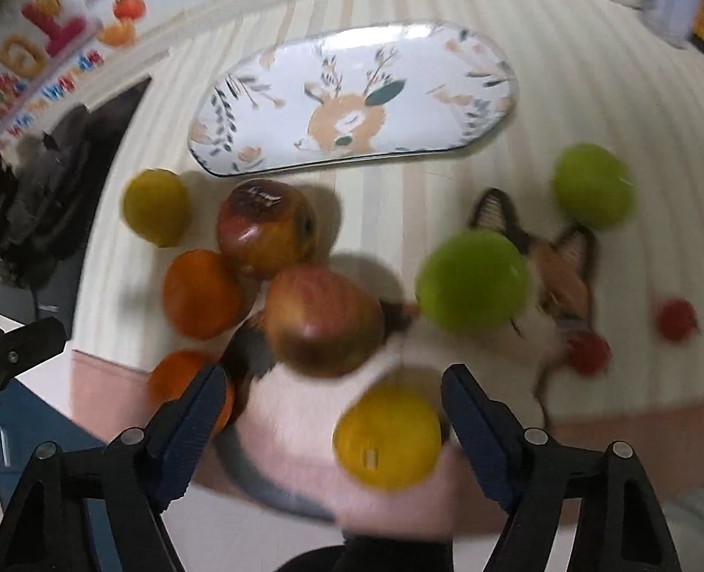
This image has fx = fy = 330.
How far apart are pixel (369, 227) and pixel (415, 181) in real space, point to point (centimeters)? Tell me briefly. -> The estimated distance from pixel (415, 181) to pixel (369, 227) is 4.8 cm.
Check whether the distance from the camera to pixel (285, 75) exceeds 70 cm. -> no
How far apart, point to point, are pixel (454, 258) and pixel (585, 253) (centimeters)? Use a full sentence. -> The real-world distance between pixel (454, 258) and pixel (585, 253) is approximately 11.1 cm.
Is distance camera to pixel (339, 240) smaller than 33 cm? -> yes
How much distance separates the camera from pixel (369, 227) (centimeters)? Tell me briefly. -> The image puts pixel (369, 227) at a depth of 23.0 cm.
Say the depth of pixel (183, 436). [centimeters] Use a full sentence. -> From where the picture was taken, pixel (183, 436) is about 7.3 cm away.
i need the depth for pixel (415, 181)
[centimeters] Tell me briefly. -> The camera sees pixel (415, 181) at a depth of 22.9 cm.
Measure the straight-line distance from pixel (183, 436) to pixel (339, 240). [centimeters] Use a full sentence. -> Measured in 3D, the distance from pixel (183, 436) to pixel (339, 240) is 17.9 cm.
